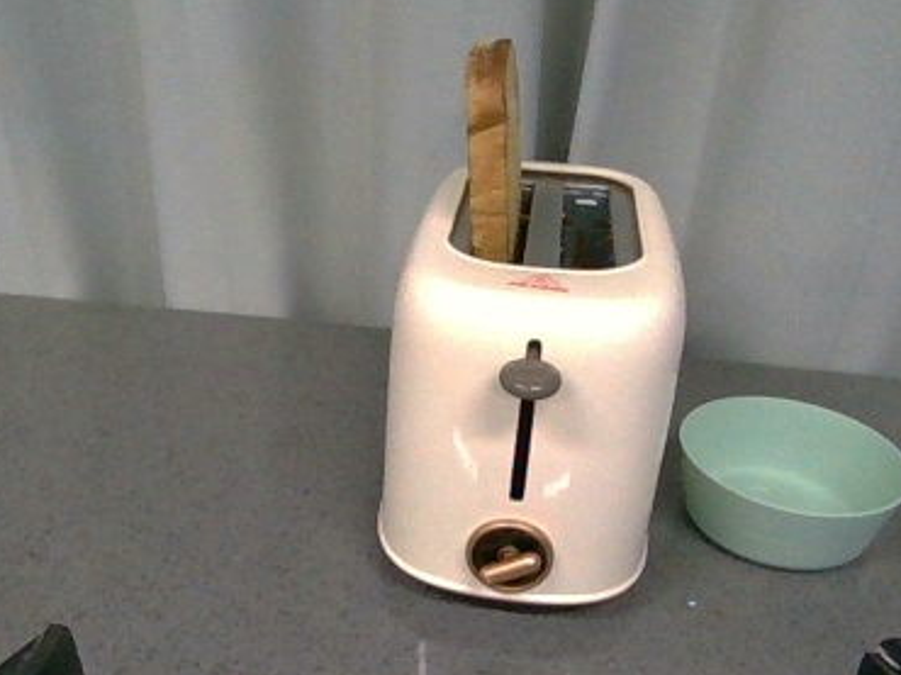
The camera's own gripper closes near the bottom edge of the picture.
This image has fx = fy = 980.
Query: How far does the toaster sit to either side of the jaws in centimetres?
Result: Probably 5.3 cm to the right.
